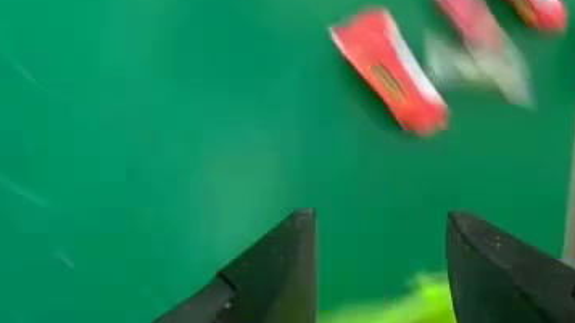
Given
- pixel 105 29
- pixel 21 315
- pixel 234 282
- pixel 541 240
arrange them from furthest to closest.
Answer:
pixel 541 240 → pixel 105 29 → pixel 21 315 → pixel 234 282

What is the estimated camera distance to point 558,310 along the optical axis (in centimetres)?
6.3

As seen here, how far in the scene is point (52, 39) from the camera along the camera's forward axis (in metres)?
0.28

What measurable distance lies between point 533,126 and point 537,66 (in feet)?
0.14

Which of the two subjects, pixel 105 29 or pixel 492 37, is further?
pixel 492 37

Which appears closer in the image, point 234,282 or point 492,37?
point 234,282

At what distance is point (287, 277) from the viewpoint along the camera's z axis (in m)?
0.07

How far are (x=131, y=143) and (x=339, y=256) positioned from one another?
0.421 ft

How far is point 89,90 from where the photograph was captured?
0.28 m

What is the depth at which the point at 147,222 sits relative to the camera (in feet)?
0.91

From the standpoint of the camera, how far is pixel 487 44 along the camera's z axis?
1.081ft

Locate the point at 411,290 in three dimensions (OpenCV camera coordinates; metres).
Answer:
(0.073, 0.076, 0.304)

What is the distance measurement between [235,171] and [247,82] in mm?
51

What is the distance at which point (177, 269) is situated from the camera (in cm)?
27.7

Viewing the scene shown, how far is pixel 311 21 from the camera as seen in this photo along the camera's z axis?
12.42 inches

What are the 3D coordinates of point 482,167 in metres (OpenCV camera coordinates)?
(0.126, 0.004, 0.327)

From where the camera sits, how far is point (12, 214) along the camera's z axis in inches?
10.36

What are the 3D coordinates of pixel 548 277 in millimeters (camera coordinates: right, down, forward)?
(38, 17, 72)

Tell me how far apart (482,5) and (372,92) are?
0.11 metres

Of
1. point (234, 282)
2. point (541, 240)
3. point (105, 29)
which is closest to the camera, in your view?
point (234, 282)

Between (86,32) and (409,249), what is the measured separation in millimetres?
218

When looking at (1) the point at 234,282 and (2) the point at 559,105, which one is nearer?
(1) the point at 234,282

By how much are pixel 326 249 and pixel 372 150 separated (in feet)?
0.22
